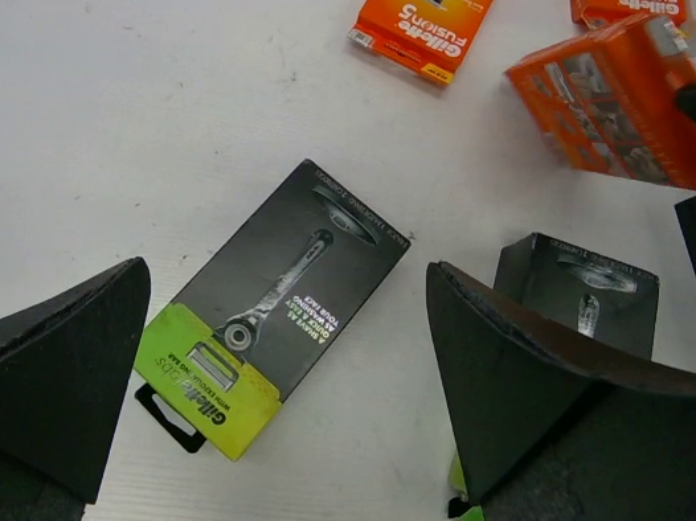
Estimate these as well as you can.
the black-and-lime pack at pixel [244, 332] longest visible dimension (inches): 7
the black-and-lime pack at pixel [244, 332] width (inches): 4
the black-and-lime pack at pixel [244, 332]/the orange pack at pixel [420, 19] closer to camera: black-and-lime pack
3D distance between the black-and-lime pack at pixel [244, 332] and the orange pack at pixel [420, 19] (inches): 12
